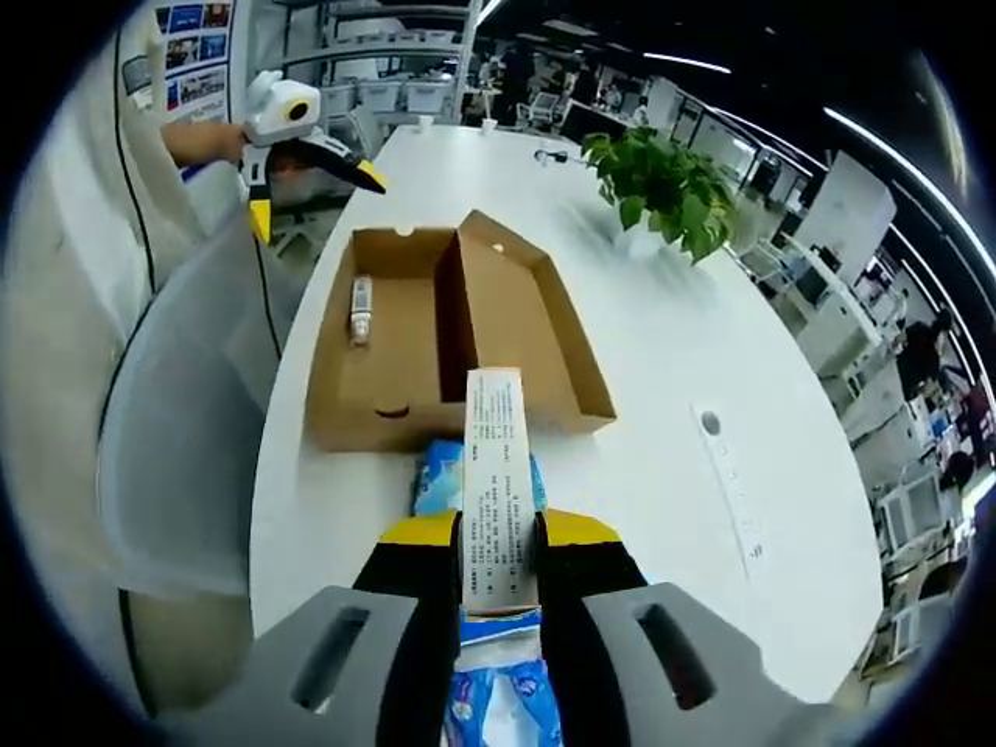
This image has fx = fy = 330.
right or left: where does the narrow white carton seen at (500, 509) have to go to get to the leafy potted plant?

Right.

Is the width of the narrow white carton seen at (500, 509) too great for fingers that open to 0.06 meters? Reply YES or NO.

NO.

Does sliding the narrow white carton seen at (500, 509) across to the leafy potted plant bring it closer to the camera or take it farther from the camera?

Farther.

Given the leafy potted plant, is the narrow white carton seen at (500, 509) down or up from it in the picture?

Down.

